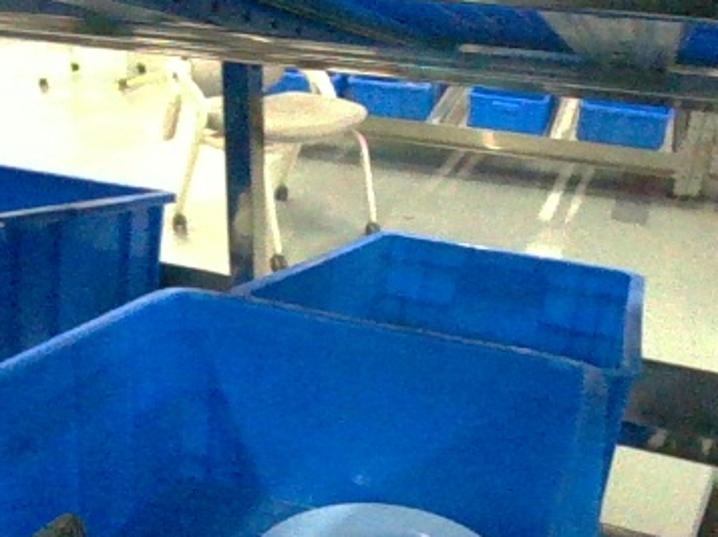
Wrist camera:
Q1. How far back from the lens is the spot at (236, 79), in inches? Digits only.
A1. 39

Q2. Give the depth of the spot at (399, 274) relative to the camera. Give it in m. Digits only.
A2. 1.03

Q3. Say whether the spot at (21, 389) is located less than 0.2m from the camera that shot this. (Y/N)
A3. N

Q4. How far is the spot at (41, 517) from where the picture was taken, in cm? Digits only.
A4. 47

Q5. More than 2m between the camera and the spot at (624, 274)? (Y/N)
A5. N

